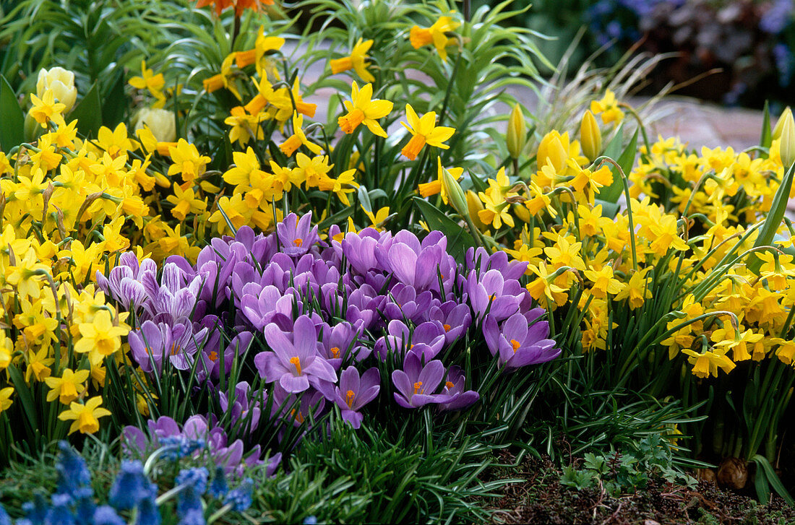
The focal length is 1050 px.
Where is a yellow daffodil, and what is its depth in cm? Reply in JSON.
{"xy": [423, 133], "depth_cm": 100.8}
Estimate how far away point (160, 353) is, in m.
0.876
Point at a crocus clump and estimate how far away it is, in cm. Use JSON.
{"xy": [332, 318], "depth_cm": 92.0}
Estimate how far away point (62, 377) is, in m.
0.833
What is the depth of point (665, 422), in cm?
95.1
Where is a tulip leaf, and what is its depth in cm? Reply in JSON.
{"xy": [625, 167], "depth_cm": 119.7}
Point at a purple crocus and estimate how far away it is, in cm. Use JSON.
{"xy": [294, 357], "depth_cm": 85.3}
